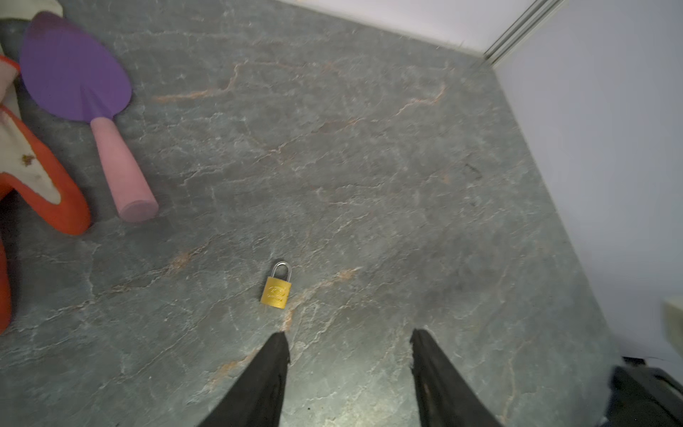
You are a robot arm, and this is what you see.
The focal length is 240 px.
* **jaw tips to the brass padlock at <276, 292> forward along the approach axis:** 4.6 inches.
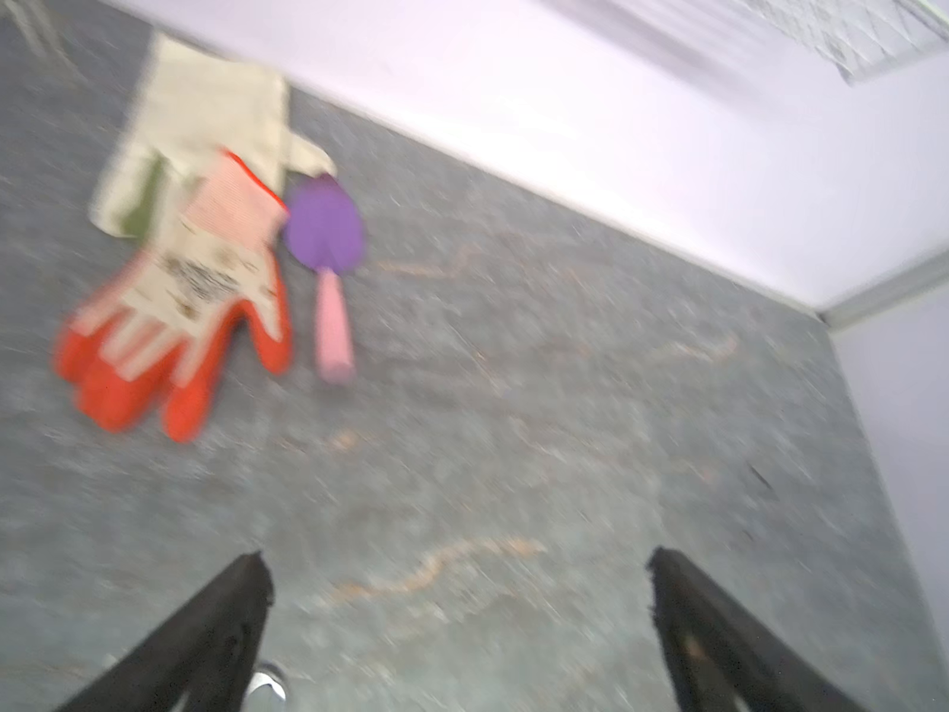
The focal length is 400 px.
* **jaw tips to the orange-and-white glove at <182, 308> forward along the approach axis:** 8.8 inches.
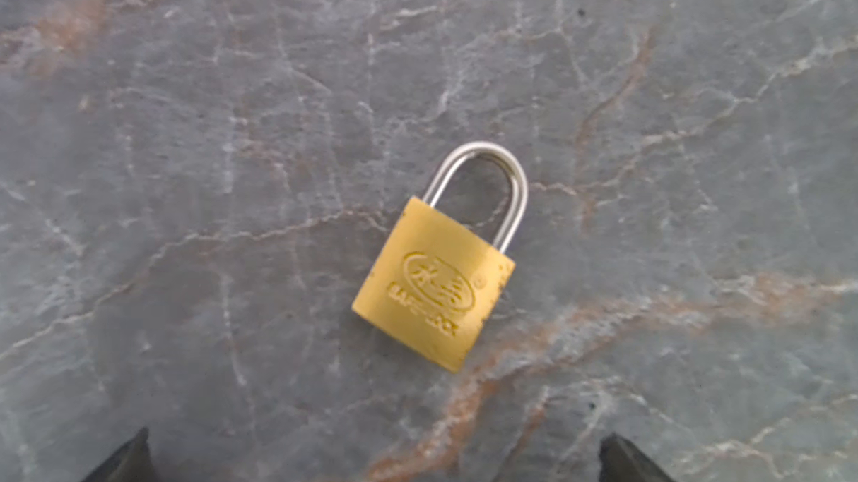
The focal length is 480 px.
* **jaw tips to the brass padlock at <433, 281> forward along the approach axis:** 0.5 inches.
